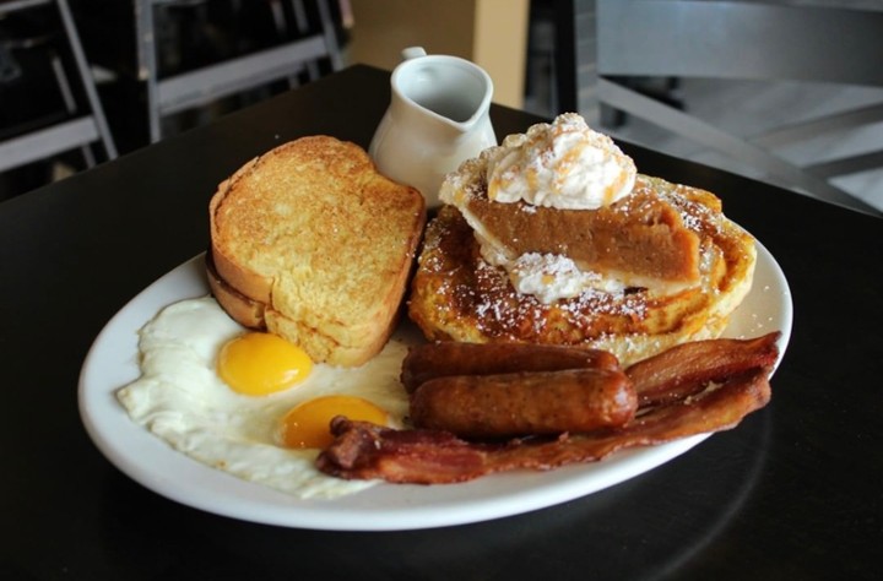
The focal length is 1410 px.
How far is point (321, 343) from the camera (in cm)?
66.4
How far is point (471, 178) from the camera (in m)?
0.684
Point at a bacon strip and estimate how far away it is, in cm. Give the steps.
Pixel: (651, 425)
Edges: (320, 470), (765, 381)
Span in the image = √((765 − 320)² + (470 − 381)²) = 454 px
Actual span ≈ 18.7 cm
Distance = focal length × actual span ÷ span in the image = 1410 × 18.7 ÷ 454 = 58.1 cm
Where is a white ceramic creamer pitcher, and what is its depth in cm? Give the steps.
Pixel: (433, 120)
Edges: (406, 183), (459, 58)
Span in the image = √((459 − 406)² + (183 − 58)²) = 136 px
Actual span ≈ 7.3 cm
Distance = focal length × actual span ÷ span in the image = 1410 × 7.3 ÷ 136 = 75.7 cm
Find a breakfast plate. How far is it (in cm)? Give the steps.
Pixel: (378, 498)
Edges: (93, 439), (780, 356)
Span in the image = √((780 − 93)² + (439 − 356)²) = 692 px
Actual span ≈ 28.0 cm
Distance = focal length × actual span ÷ span in the image = 1410 × 28.0 ÷ 692 = 57.1 cm
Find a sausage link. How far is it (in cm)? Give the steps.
Pixel: (524, 403)
Edges: (411, 408), (637, 398)
Span in the image = √((637 − 411)² + (408 − 398)²) = 226 px
Actual span ≈ 9.3 cm
Distance = focal length × actual span ÷ span in the image = 1410 × 9.3 ÷ 226 = 58.0 cm
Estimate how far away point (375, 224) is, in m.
0.725
